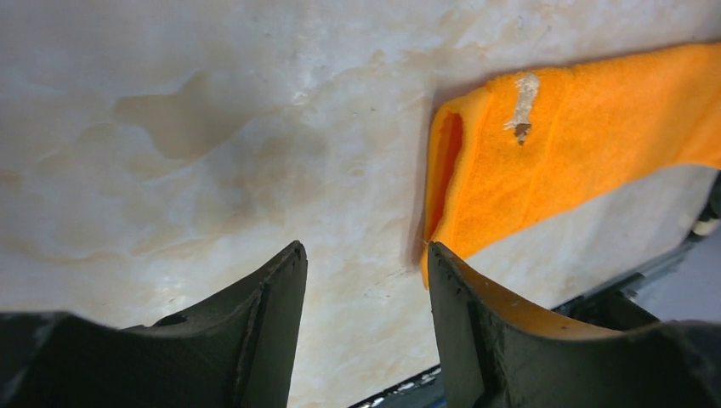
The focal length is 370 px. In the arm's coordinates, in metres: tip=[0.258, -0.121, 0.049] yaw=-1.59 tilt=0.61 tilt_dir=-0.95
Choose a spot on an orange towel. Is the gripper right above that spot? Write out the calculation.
Orange towel: at (621, 118)
Where the gripper would land: (325, 207)
Offset right in the picture: about 0.244 m
Offset up in the picture: about 0.010 m
Picture right, in the arm's axes = (cos(yaw), sin(yaw)) = (cos(-1.59), sin(-1.59)) = (-0.019, -1.000)
Picture up, in the arm's axes = (-sin(yaw), cos(yaw)) = (1.000, -0.019)
Move = offset right * picture right + offset up * picture up = 0.244 * (-0.019, -1.000) + 0.010 * (1.000, -0.019) = (0.005, -0.244) m
Target = tip + move = (0.258, -0.121) + (0.005, -0.244) = (0.263, -0.365) m
Length of the move = sqrt(0.005^2 + (-0.244)^2) = 0.244 m
Lined up (within 0.02 m)? 0.244 >= 0.02, so no
